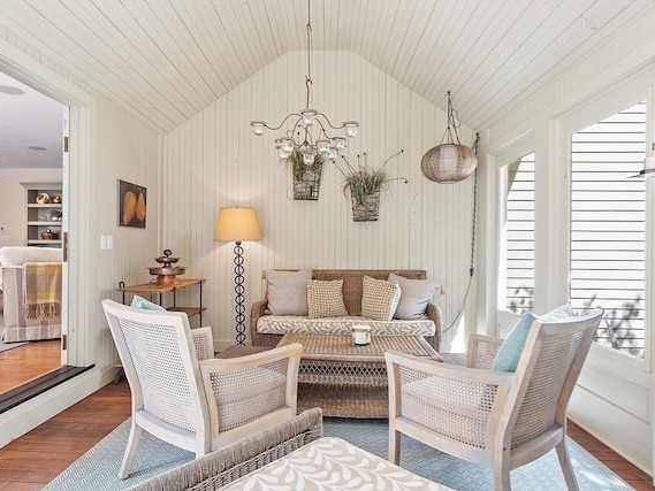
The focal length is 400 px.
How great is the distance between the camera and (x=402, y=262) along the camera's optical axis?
4444 millimetres

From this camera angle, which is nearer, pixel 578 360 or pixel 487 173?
pixel 578 360

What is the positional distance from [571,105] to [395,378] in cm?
225

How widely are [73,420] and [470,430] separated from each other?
251cm

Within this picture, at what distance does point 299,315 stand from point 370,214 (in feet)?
4.36

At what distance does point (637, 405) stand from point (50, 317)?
497cm

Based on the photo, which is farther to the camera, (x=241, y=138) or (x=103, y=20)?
(x=241, y=138)

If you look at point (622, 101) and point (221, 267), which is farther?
point (221, 267)

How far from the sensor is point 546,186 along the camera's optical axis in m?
3.09

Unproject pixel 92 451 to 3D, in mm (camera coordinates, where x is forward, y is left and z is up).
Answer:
(2206, 1310, -1148)

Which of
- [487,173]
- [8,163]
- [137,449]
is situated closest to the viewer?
[137,449]

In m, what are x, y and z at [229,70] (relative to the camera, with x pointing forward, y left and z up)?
(4.09, 1.00, 1.79)

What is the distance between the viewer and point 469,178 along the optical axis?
14.5 ft

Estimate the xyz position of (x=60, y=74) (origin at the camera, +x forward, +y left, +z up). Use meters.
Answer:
(2.76, 1.87, 1.20)

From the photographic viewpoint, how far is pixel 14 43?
7.69 feet

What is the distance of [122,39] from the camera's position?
2822 mm

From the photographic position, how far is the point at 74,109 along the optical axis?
3047mm

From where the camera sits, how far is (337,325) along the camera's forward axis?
11.9ft

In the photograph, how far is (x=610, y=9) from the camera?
2210 mm

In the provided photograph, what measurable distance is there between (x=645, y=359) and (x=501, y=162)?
2.33 meters

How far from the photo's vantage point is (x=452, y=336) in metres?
4.45

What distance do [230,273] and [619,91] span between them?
3.69 metres

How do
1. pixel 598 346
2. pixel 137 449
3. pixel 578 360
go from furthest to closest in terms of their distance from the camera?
pixel 598 346 → pixel 137 449 → pixel 578 360
